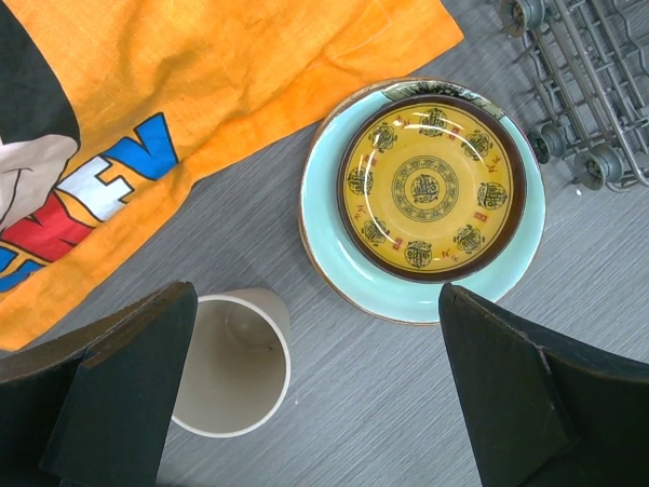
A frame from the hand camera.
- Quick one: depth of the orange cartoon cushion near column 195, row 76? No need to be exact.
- I'd estimate 30 centimetres.
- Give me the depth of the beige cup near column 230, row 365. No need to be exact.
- About 34 centimetres from the camera.
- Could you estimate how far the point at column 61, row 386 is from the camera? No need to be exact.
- Close to 7 centimetres.
